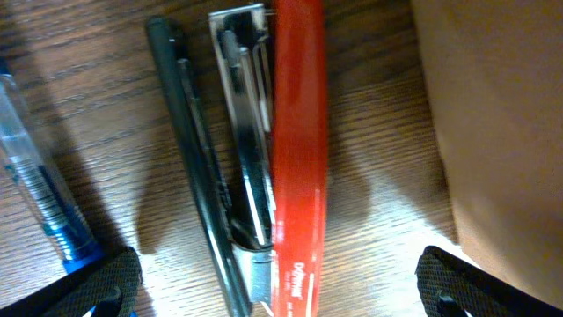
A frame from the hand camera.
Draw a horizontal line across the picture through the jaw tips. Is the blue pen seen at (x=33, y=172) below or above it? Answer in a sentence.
The blue pen seen at (x=33, y=172) appears above the jaw tips in the picture.
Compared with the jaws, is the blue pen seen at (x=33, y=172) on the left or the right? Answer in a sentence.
Horizontally, the blue pen seen at (x=33, y=172) is offset from the gripper to the left.
